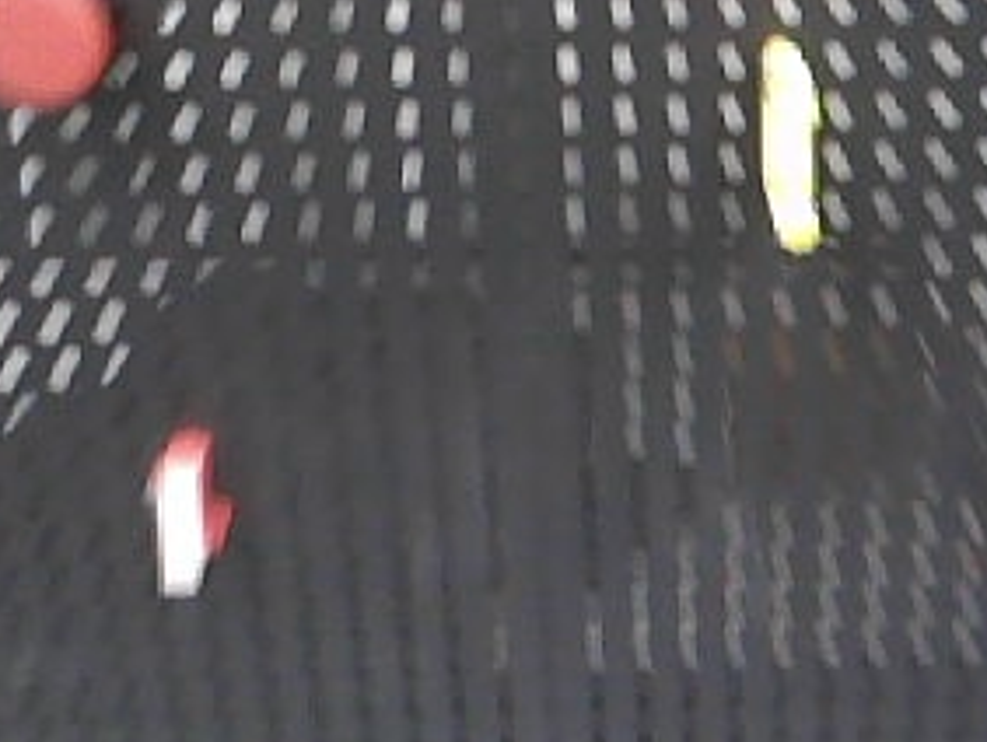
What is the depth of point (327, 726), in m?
0.596
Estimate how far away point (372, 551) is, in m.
0.564
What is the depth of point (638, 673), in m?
0.588
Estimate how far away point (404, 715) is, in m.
0.594
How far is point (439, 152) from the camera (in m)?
0.504
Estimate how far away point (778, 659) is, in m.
0.588
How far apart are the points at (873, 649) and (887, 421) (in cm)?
8.7
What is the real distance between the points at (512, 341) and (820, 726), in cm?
17.8
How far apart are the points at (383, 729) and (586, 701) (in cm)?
7.1
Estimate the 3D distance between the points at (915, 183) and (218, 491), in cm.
24.1
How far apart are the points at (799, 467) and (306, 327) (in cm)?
16.1
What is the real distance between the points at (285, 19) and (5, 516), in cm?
19.6
